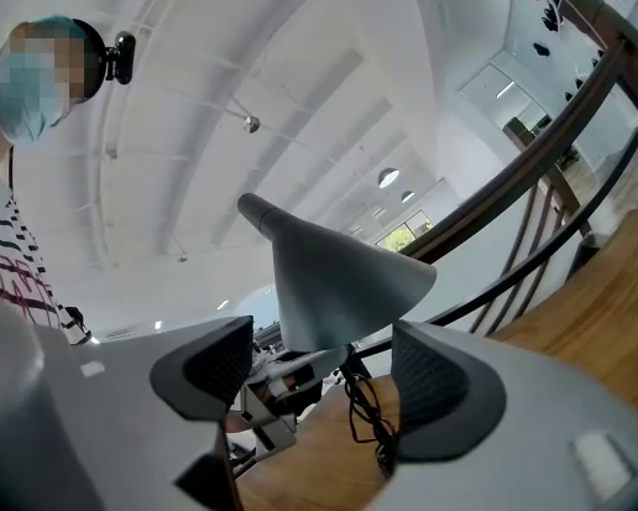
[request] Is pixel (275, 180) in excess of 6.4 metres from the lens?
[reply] No.
